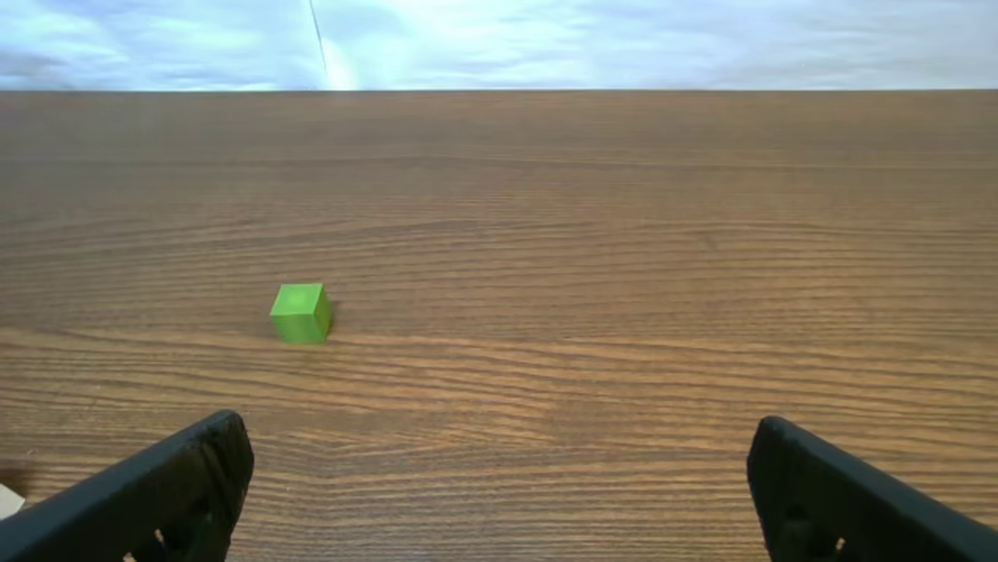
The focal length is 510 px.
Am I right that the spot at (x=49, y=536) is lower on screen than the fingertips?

Yes.

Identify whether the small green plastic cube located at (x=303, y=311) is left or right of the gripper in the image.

Left.

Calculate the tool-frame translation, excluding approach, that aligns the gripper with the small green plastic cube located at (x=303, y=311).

Left 12.1 cm / down 8.6 cm.

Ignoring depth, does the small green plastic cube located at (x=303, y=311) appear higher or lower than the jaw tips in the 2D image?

Higher.

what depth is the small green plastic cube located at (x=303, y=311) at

30.9 cm.

